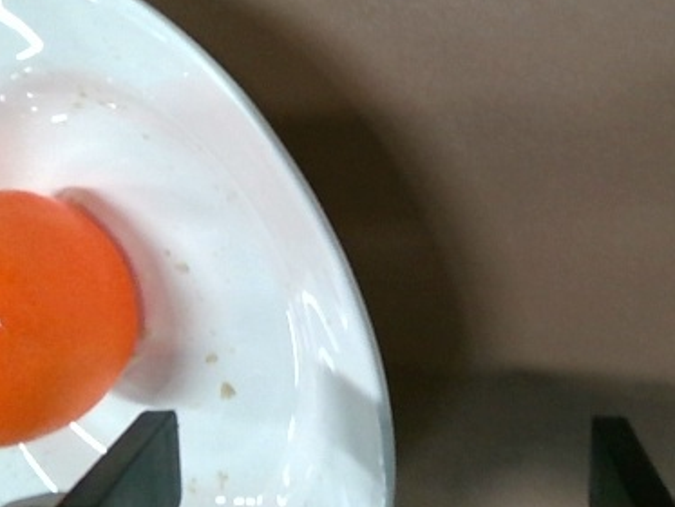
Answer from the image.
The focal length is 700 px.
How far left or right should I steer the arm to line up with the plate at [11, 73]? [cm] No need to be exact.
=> left: 11
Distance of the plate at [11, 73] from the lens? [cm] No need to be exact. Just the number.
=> 20
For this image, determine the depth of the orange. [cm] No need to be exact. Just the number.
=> 19
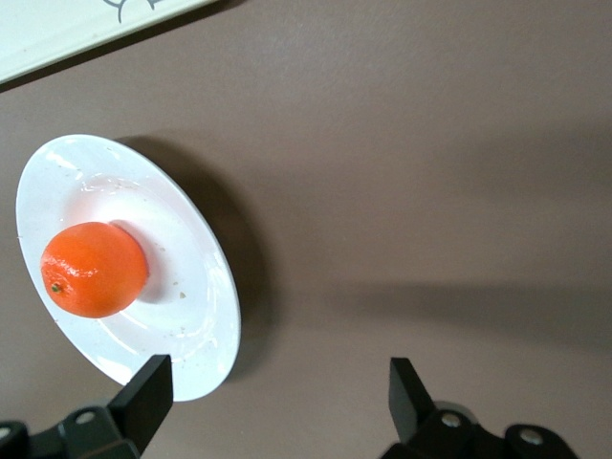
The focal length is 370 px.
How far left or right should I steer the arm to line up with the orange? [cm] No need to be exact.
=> left: 14
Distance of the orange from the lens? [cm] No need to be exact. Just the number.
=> 26
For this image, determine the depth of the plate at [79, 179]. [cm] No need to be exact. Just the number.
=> 28
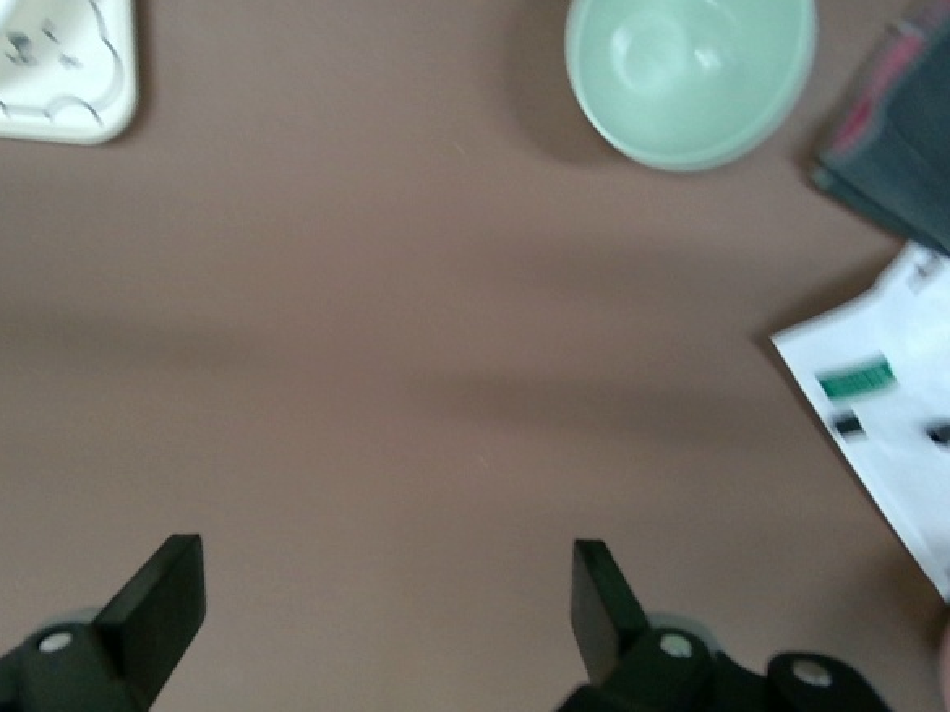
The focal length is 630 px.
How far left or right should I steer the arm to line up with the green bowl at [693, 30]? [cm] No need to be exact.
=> right: 16
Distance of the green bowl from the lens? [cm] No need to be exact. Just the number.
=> 35
